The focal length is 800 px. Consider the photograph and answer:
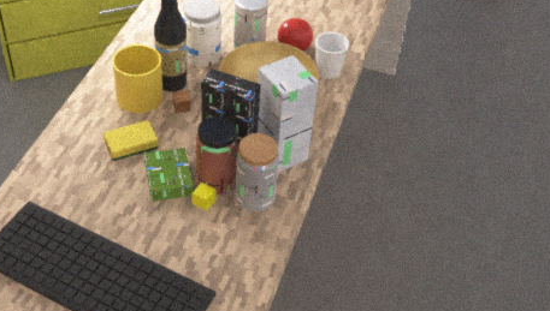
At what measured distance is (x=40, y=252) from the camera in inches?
48.95

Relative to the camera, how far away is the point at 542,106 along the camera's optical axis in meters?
2.665

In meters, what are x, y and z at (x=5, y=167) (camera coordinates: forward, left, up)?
(2.335, 0.797, -0.036)

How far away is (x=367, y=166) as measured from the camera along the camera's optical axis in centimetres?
243.2

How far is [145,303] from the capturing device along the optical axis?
119.6cm

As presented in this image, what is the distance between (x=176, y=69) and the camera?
4.907 feet

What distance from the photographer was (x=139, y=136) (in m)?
1.417

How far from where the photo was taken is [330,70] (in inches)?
61.73

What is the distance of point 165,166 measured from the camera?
4.491ft

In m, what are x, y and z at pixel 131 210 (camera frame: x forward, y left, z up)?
(1.333, 0.239, -0.092)

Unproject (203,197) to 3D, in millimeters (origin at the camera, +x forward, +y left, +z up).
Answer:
(1325, 118, -70)

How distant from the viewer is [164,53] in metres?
1.466
